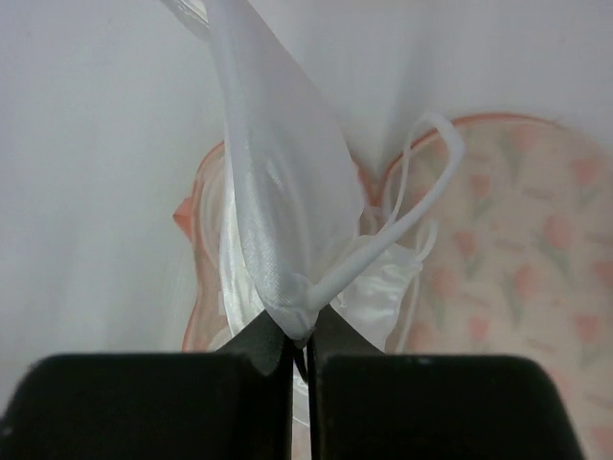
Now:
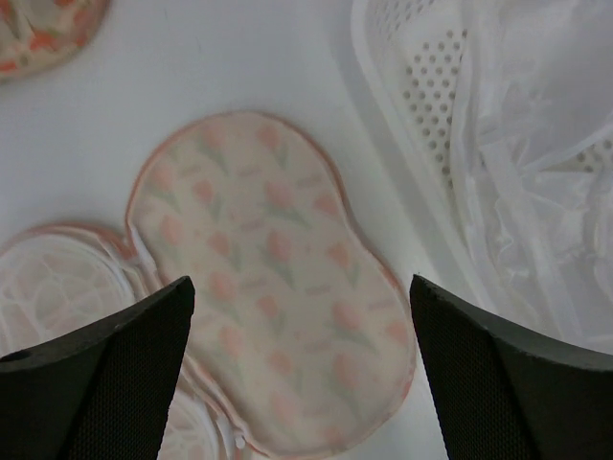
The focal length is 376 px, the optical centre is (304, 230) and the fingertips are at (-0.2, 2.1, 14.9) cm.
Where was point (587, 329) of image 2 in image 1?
out of view
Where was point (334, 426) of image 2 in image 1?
out of view
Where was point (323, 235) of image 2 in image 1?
[582, 300]
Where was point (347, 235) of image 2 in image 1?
[608, 315]
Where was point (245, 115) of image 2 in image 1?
[572, 136]
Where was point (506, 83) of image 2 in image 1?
out of view
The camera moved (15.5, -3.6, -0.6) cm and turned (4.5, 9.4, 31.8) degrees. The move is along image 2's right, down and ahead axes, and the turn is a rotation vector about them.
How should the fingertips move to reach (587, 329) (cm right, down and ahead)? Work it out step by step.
Match in image 1: out of view, so can't triangulate
Depth ≈ 25.4 cm
Right of the camera ≈ 19.4 cm
Down from the camera ≈ 6.7 cm
From the fingertips = (right, down, depth) − fingertips = (19.4, 6.7, 25.4) − (-0.2, 2.1, 14.9) = (19.6, 4.6, 10.5) cm
Would the fingertips close on that exact spot? no
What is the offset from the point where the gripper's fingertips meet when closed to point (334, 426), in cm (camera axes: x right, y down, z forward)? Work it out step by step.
Match in image 1: out of view, so can't triangulate
Depth ≈ 31.6 cm
Right of the camera = (x − centre x) × depth ÷ focal length = (334 − 304) × 31.6 ÷ 376 = 2.5 cm
Down from the camera = (y − centre y) × depth ÷ focal length = (426 − 230) × 31.6 ÷ 376 = 16.5 cm
From the fingertips = (right, down, depth) − fingertips = (2.5, 16.5, 31.6) − (-0.2, 2.1, 14.9) = (2.7, 14.4, 16.7) cm
Would the fingertips close on that exact spot? no
